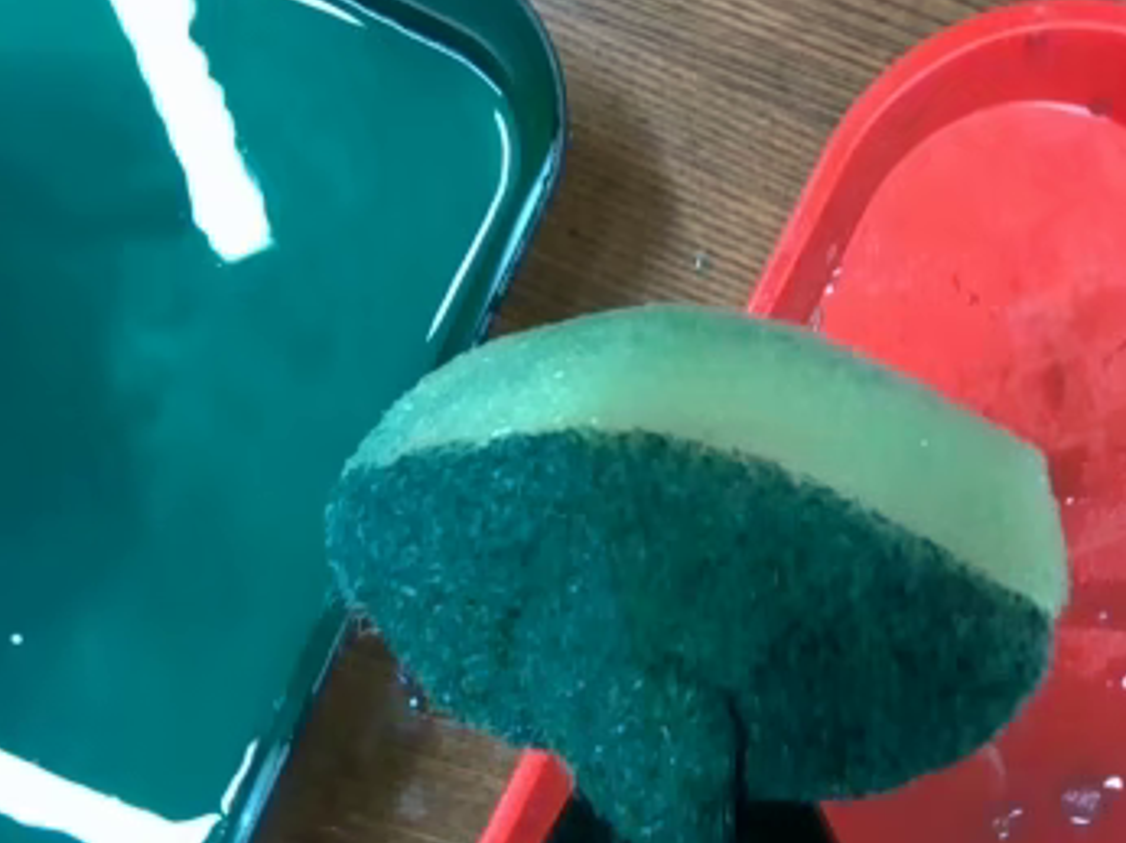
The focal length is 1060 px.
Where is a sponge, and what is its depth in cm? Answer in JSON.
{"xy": [701, 551], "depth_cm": 7.1}
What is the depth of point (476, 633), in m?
0.079
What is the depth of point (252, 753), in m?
0.194
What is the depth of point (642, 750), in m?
0.076
